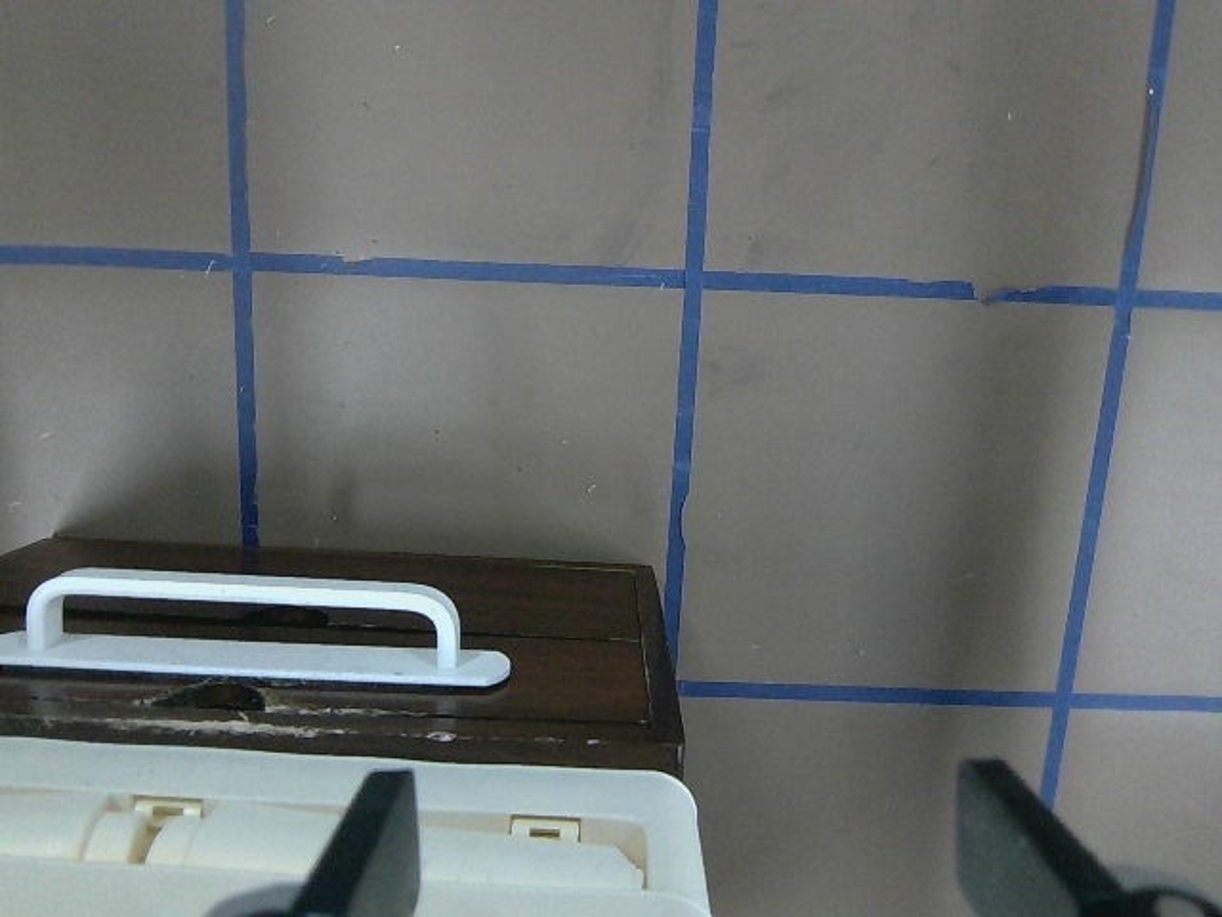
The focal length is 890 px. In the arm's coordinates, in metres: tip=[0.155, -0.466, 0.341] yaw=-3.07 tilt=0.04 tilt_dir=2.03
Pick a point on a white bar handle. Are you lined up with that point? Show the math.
White bar handle: at (90, 581)
Where the gripper would land: (632, 479)
Error right in the image ≈ -0.211 m
Error up in the image ≈ -0.006 m
Image right, in the arm's axes = (cos(yaw), sin(yaw)) = (cos(-3.07), sin(-3.07)) = (-0.997, -0.072)
Image up, in the arm's axes = (-sin(yaw), cos(yaw)) = (0.072, -0.997)
Move = error right × image right + error up × image up = -0.211 × (-0.997, -0.072) + (-0.006) × (0.072, -0.997) = (0.210, 0.021) m
New position = tip + move = (0.155, -0.466) + (0.210, 0.021) = (0.365, -0.445) m
Distance to move = √(0.210² + 0.021²) = 0.211 m
Lined up (within 0.02 m)? 0.211 ≥ 0.02, so no
